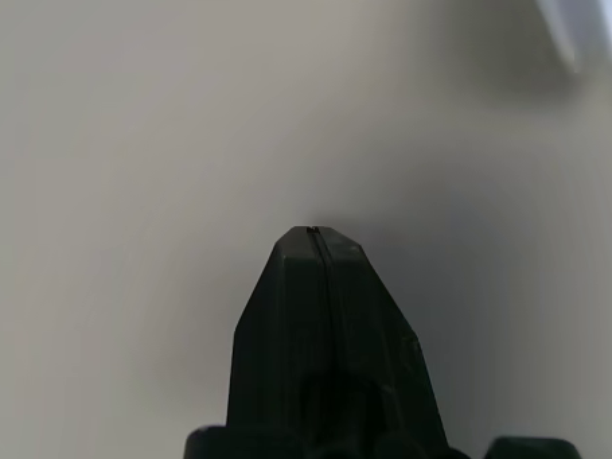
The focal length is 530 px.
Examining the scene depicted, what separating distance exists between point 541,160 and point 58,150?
143 millimetres

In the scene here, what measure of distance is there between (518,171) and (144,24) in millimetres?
118

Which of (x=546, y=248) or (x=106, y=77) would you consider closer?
(x=546, y=248)

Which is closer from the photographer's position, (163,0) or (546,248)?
(546,248)

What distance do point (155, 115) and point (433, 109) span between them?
8.1 centimetres

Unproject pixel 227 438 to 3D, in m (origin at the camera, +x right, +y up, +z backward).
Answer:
(-0.009, -0.024, -0.061)

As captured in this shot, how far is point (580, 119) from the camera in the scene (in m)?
0.113

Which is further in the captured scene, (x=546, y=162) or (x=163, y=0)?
(x=163, y=0)

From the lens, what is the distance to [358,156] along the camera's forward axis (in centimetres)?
13.1

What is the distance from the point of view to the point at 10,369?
16.9cm

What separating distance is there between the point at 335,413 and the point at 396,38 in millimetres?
94

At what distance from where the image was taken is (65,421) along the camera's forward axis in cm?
15.7

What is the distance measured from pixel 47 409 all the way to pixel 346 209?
0.372ft

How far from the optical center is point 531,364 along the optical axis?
11.1cm

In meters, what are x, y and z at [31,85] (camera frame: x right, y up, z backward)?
(-0.096, 0.051, -0.179)

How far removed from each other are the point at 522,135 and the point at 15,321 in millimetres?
160

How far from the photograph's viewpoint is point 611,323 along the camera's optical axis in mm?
107

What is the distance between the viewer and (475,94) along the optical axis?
122mm

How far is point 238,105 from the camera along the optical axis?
0.146 meters

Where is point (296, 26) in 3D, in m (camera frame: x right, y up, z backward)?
(-0.003, 0.055, -0.143)

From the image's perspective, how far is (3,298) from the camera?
0.567ft
